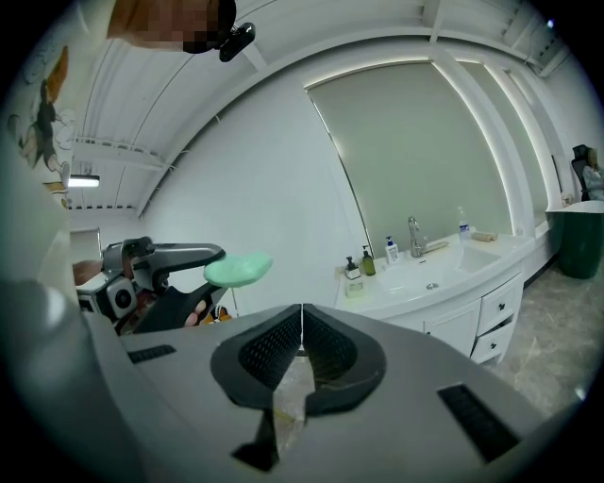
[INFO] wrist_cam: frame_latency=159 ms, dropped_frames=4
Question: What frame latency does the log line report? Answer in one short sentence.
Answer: The log line reports a frame latency of 159 ms.

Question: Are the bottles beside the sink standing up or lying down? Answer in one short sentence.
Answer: The bottles beside the sink are standing upright.

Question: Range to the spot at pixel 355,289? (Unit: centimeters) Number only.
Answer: 65.1

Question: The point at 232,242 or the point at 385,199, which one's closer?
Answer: point at 385,199

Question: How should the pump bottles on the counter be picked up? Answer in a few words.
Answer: Upright, gripped around the body

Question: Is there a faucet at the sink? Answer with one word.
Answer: Yes

